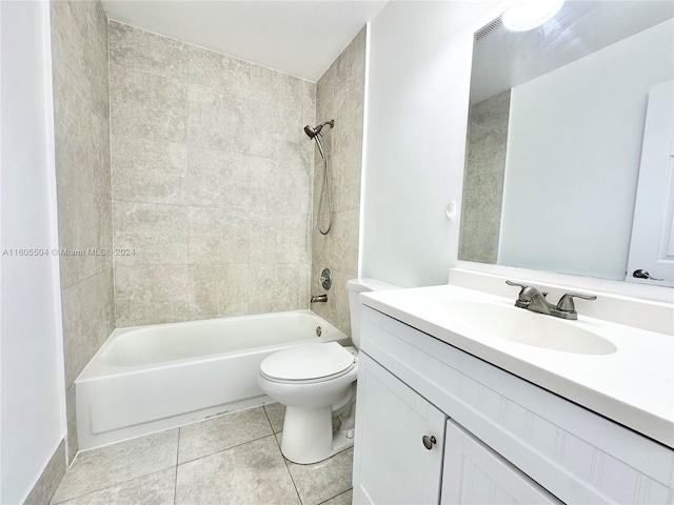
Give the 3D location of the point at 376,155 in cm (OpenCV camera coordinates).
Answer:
(23, -58, 158)

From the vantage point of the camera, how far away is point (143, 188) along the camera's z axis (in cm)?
180

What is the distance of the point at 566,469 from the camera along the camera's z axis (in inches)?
15.8

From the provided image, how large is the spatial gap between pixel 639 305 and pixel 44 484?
2.00 m

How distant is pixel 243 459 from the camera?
1.25m

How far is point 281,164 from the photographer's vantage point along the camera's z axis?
7.23 ft

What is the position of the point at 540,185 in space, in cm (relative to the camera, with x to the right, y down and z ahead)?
(68, -22, 90)

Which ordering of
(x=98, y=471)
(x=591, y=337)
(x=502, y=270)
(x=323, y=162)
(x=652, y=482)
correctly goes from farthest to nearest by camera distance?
(x=323, y=162) > (x=98, y=471) > (x=502, y=270) > (x=591, y=337) > (x=652, y=482)

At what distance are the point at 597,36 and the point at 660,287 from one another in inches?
28.3

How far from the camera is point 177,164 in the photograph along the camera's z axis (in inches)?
73.7

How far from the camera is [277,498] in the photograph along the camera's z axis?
3.50ft

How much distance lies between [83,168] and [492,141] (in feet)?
6.16

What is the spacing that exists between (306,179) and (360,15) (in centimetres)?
113

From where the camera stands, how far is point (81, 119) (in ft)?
4.30

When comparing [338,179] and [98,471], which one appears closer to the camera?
[98,471]

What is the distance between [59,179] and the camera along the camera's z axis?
1107 millimetres

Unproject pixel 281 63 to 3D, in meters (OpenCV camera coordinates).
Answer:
(-0.42, -1.44, 2.04)

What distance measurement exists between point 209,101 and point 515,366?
2299mm

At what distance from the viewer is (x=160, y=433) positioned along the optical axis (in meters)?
1.40

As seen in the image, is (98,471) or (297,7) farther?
(297,7)

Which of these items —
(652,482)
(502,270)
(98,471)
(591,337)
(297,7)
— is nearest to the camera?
(652,482)

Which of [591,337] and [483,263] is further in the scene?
[483,263]

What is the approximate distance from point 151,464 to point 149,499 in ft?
0.63
